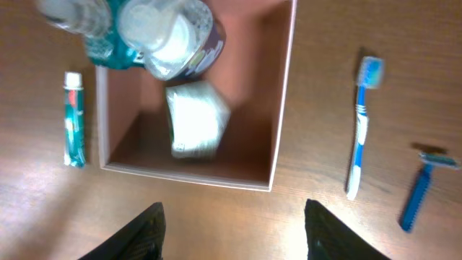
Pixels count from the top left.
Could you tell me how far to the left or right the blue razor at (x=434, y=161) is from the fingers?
right by 259mm
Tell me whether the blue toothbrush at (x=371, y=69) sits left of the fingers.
no
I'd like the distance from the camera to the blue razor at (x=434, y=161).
294mm
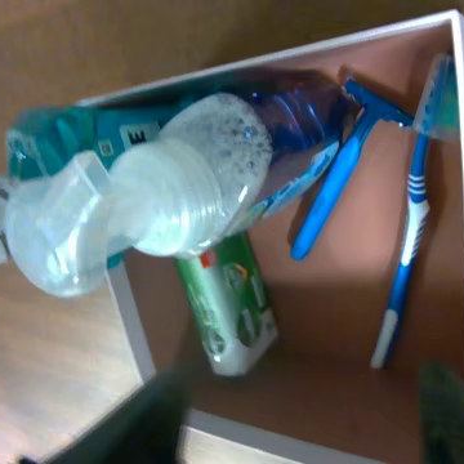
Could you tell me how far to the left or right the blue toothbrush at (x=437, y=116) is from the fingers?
right by 72mm
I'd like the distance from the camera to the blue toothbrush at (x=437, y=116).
208mm
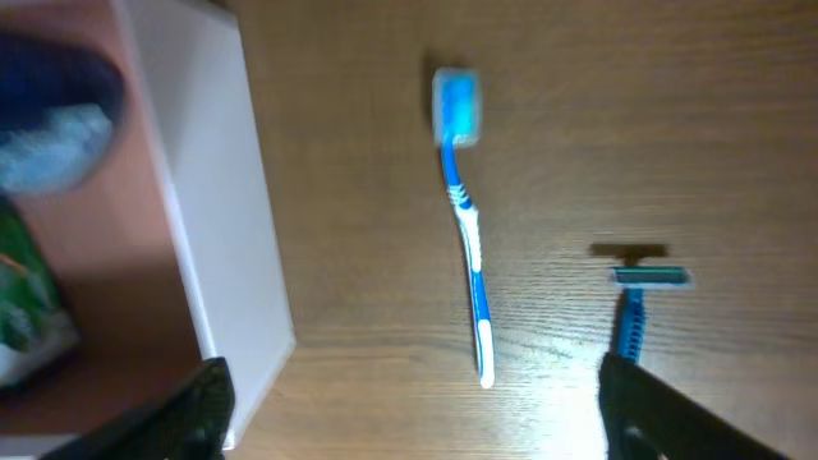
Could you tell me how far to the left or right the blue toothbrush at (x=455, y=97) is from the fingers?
right by 26mm
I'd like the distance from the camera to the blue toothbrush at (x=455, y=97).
218mm
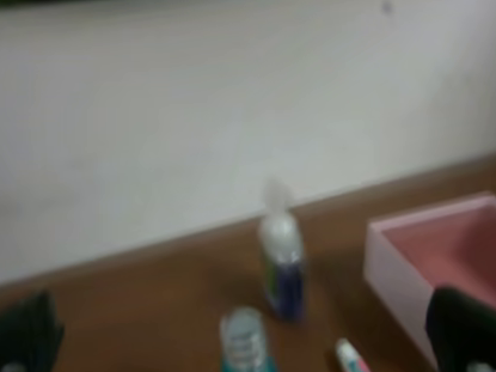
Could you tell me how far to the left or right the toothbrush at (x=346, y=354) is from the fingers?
right by 112mm
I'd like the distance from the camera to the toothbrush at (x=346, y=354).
439mm
